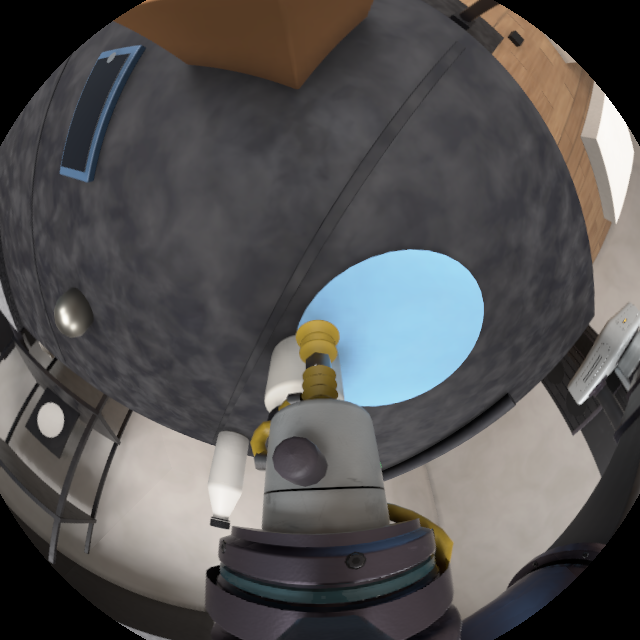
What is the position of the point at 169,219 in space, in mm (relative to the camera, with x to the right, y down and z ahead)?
(-123, -82, 137)

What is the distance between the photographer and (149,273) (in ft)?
0.534

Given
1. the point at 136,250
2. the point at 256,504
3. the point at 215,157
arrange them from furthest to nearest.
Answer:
the point at 256,504 > the point at 136,250 > the point at 215,157

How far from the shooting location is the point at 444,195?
0.134 metres

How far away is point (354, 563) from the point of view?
0.071 feet

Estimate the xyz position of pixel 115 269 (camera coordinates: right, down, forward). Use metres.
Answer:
(-0.215, -0.053, 0.155)

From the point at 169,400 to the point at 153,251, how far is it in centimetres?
25.8

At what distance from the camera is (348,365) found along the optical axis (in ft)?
0.766

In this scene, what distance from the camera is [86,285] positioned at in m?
0.159

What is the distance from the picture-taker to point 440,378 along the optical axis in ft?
0.853

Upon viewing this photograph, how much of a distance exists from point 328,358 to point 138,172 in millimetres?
210

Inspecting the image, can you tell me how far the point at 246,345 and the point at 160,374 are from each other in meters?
0.162

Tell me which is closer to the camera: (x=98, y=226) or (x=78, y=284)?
(x=98, y=226)

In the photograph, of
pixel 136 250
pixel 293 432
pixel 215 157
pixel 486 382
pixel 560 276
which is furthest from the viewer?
pixel 486 382

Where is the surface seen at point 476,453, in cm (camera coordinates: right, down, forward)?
(153.7, 131.1, 148.3)

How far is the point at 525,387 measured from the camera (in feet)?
1.080

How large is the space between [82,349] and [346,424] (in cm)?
46.3

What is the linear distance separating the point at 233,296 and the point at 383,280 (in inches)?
5.12

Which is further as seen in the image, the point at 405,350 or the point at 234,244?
the point at 405,350

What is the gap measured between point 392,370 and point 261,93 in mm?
292

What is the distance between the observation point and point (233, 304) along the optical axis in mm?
188

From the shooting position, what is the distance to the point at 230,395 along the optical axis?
27.0cm

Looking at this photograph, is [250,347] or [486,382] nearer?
[250,347]
